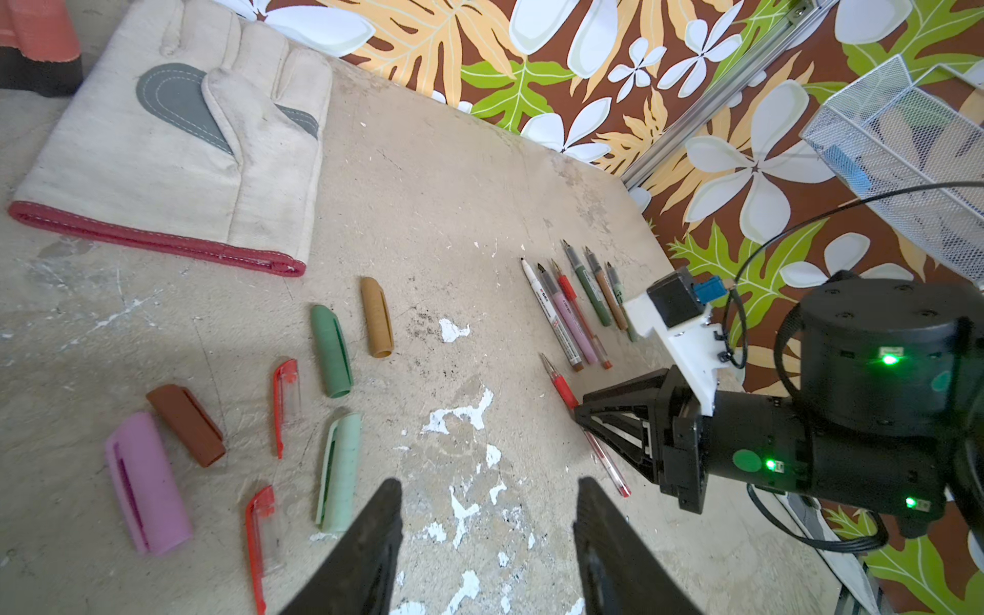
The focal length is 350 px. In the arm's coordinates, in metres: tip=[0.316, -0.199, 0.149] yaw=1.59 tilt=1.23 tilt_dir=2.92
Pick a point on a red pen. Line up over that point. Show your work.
Red pen: pixel (561, 278)
Where the gripper would land: (351, 550)
Gap right in the image: about 0.181 m
Gap up in the image: about 0.262 m
Image right, in the arm's axes = (cos(yaw), sin(yaw)) = (cos(1.59), sin(1.59)) = (-0.019, 1.000)
Image up, in the arm's axes = (-sin(yaw), cos(yaw)) = (-1.000, -0.019)
Move = gap right * image right + gap up * image up = 0.181 * (-0.019, 1.000) + 0.262 * (-1.000, -0.019) = (-0.265, 0.176) m
Goal = tip + move = (0.316, -0.199) + (-0.265, 0.176) = (0.051, -0.023) m
Length of the move = sqrt((-0.265)^2 + 0.176^2) = 0.318 m
Lined up to begin with (within 0.02 m)? 0.318 >= 0.02, so no
